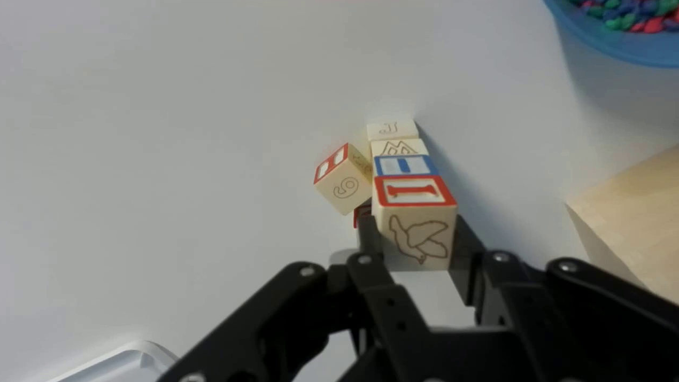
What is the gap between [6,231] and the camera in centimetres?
30.7

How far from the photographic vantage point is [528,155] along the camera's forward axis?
264 millimetres

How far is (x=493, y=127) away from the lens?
25.5 centimetres

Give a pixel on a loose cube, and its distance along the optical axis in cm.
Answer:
[346, 185], 24.6 cm

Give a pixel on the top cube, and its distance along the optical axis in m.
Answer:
(420, 239), 0.156 m

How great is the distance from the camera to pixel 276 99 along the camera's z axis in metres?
0.250

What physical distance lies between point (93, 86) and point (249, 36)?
0.107 meters

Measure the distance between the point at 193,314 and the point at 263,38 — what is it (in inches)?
9.54

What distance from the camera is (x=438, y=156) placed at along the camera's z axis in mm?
266

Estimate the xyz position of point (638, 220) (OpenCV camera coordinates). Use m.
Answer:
(0.177, 0.017, 0.231)

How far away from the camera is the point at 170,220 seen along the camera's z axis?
0.975ft

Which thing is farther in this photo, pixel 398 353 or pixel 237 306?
pixel 237 306

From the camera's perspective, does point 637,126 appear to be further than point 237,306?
No

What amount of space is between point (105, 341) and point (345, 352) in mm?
221

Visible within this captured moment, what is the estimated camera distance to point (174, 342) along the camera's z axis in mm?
361

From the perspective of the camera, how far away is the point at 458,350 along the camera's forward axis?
0.089 metres

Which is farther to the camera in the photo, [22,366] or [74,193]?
[22,366]

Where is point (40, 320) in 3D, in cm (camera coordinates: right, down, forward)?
(-26.7, 11.6, 35.2)

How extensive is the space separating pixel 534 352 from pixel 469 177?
206 mm
